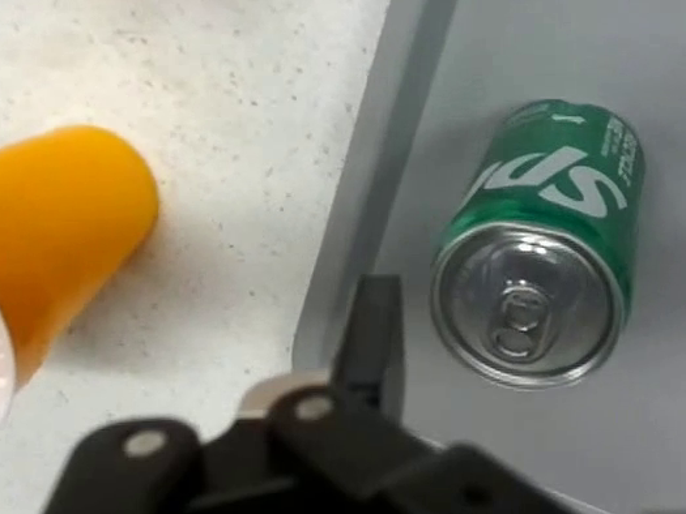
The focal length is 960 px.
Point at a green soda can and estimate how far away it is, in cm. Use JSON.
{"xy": [532, 274], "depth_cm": 25.6}
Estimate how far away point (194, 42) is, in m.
0.365
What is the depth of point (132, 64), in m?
0.374
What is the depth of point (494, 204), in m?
0.261
